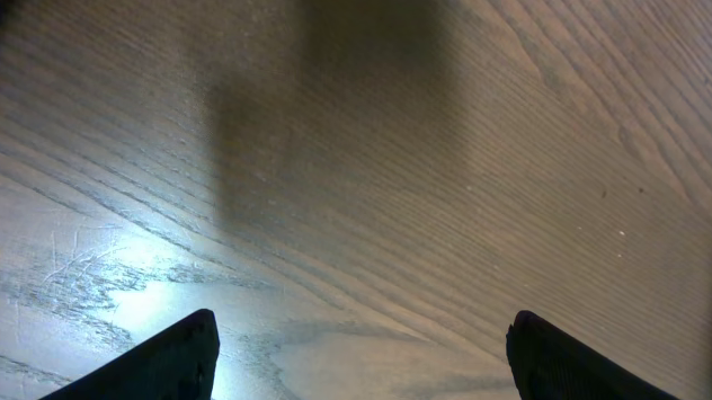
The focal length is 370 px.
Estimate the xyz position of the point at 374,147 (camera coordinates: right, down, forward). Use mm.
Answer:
(10, -30, 205)

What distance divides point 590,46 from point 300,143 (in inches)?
8.19

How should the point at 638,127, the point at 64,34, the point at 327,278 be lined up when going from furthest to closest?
the point at 638,127
the point at 327,278
the point at 64,34

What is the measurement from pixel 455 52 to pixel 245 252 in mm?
164

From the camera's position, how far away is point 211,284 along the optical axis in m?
0.188

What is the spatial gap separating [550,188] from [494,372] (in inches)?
5.34

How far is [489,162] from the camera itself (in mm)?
231

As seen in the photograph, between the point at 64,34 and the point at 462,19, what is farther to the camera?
the point at 462,19

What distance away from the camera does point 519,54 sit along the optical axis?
226 mm

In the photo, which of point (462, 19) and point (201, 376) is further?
point (462, 19)

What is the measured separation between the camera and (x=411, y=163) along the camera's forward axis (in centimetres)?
21.4

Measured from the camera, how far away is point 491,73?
0.728ft

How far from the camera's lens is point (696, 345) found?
0.332 m

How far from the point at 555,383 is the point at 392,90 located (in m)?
0.164

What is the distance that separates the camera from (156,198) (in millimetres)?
174

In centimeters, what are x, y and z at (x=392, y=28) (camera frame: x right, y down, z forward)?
(2.0, -9.3, 19.8)

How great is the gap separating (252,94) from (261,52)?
2.1cm

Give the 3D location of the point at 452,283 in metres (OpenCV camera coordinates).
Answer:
(0.062, 0.054, 0.235)

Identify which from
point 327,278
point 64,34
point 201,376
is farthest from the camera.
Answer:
point 327,278

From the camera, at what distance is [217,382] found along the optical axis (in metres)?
0.197

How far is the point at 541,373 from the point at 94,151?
0.620 feet

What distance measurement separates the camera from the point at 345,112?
0.197 m

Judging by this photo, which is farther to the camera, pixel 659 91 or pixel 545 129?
pixel 659 91
